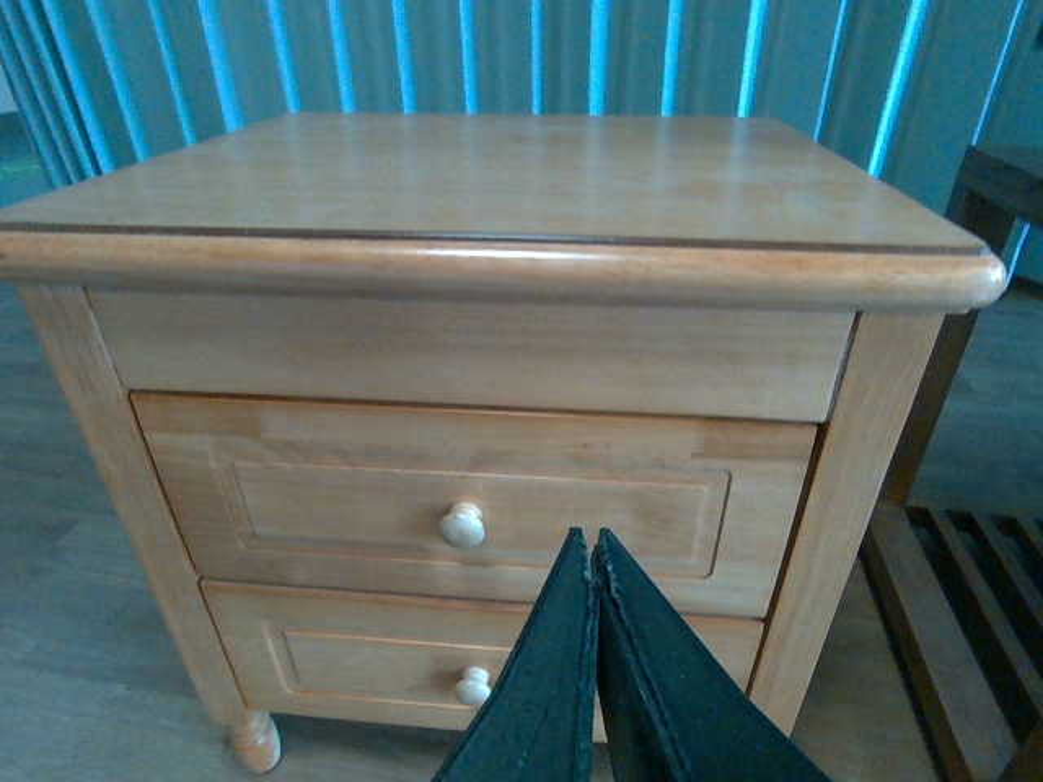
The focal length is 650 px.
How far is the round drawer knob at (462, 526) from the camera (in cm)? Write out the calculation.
Real size ≈ 2.6 cm
Endpoints: (462, 502), (462, 549)
Size in the image = 549 − 502 = 47 px
Depth = focal length × real size ÷ size in the image = 650 × 2.6 ÷ 47 = 36.0 cm
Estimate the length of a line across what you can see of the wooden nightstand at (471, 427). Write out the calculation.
Real size ≈ 43.8 cm
Endpoints: (94, 457), (913, 393)
Size in the image = √((913 − 94)² + (457 − 393)²) = 821 px
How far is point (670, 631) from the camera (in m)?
0.07
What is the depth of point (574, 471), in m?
0.34
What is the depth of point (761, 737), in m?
0.06
